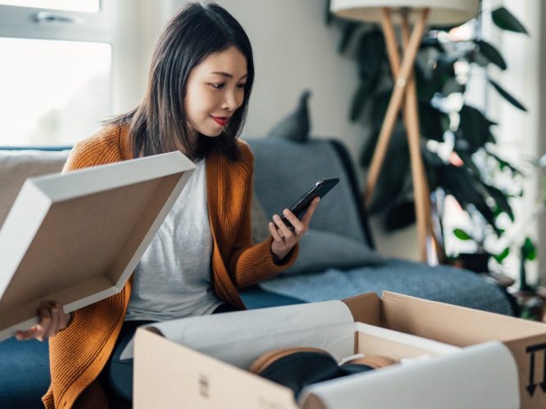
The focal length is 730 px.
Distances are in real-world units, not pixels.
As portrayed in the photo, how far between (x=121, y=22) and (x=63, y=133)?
1.44ft

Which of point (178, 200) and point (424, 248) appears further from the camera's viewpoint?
point (424, 248)

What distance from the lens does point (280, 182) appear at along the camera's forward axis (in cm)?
250

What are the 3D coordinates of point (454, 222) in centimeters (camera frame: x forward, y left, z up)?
(403, -100, -10)

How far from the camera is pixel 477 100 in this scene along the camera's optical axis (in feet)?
13.2

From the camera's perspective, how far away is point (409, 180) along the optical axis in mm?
3311

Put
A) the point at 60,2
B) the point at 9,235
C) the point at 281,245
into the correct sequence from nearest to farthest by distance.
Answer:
the point at 9,235 → the point at 281,245 → the point at 60,2

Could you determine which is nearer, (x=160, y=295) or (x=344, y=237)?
(x=160, y=295)

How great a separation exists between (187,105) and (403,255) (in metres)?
2.25

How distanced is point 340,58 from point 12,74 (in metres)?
1.39

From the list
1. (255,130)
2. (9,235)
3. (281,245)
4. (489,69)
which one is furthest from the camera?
(489,69)

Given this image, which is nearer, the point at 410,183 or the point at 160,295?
the point at 160,295

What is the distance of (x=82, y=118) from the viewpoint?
253 centimetres

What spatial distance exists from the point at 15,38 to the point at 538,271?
2.87 metres

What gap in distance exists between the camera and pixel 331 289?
211cm

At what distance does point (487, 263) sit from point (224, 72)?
199 centimetres

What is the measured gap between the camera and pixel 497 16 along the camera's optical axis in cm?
305

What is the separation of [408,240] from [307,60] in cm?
106

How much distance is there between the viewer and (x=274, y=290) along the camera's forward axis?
6.90 ft

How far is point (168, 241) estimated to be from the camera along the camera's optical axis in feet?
4.79

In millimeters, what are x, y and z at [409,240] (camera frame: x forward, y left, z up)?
(3530, -661, -176)

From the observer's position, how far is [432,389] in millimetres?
708

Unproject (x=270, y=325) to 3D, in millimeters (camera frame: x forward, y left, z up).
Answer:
(912, 3, -151)
